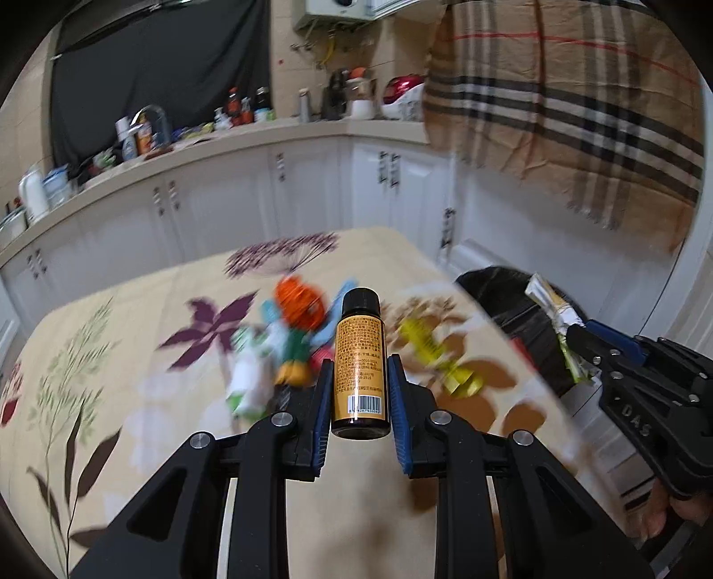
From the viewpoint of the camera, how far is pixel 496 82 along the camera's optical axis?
35.3 centimetres

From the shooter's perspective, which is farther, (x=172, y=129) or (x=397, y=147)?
(x=172, y=129)

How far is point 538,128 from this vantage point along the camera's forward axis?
328 millimetres

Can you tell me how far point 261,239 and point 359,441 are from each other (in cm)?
109.1

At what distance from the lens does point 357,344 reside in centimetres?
11.3

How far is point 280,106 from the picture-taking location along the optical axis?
1.228m

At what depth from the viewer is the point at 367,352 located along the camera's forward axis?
110mm

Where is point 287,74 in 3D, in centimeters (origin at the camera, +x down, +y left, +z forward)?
(-127.5, 41.0, 111.6)

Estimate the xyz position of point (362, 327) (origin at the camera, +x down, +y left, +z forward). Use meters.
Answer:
(0.012, -0.001, 0.119)

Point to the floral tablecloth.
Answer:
(134, 401)

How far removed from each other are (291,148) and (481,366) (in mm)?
1047

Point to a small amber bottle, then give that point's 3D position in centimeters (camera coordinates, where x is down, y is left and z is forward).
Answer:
(359,365), at (2.6, 0.0, 10.5)

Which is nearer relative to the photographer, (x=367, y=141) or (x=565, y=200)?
(x=565, y=200)

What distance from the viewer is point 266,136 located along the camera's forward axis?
2.793 ft

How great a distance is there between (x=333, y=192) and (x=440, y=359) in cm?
108.3

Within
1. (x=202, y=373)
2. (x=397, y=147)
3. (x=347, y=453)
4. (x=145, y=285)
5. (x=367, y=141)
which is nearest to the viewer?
(x=347, y=453)

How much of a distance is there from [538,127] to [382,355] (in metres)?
0.489

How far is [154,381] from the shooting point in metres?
0.198

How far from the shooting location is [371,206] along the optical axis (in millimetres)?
1066
